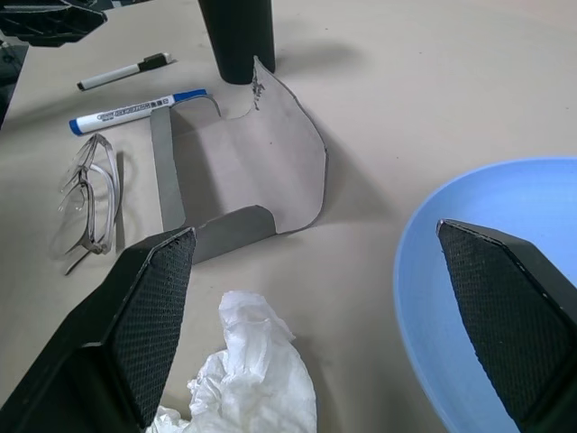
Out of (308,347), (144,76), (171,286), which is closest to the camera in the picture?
(171,286)

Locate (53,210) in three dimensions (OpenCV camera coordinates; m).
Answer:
(-0.170, -0.003, 0.257)

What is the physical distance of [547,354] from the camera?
6.1cm

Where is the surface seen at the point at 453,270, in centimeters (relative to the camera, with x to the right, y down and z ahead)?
(4.4, 1.5, 9.4)

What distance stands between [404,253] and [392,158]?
11.3cm

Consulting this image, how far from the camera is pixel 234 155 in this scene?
273 millimetres

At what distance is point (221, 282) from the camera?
19.4cm

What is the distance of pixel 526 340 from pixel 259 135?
10.21 inches

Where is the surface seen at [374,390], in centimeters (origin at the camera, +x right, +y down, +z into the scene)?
(3.6, 7.2, 14.5)

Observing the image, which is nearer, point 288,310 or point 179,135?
point 288,310

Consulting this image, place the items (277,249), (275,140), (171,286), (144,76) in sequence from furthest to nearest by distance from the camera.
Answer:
(144,76) > (275,140) > (277,249) > (171,286)

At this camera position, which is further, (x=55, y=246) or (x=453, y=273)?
(x=55, y=246)

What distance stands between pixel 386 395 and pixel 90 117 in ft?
1.092

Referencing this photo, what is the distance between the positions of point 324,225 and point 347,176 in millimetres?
49

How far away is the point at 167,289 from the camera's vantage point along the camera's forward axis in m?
0.079

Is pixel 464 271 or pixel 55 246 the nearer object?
pixel 464 271

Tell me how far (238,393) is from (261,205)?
0.122 metres

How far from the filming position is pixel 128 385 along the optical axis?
0.200 feet

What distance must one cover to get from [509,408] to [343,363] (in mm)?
91

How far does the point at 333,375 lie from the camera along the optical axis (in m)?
0.152

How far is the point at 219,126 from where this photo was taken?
0.304 m

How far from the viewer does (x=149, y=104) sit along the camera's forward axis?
34.6 centimetres

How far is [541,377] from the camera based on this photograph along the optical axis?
62 millimetres
